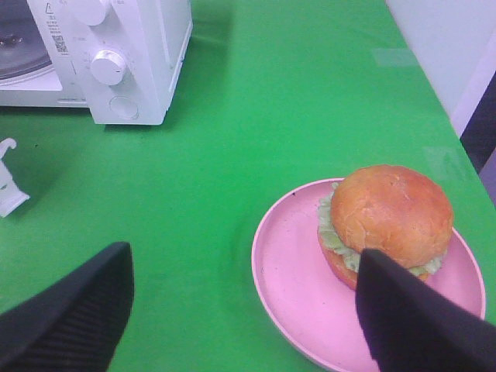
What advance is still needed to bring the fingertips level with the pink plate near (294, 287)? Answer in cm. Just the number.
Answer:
20.0
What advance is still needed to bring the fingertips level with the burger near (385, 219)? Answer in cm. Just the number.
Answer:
15.3
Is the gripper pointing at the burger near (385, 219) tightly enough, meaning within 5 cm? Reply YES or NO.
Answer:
NO
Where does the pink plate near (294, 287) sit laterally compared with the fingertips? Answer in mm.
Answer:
47 right
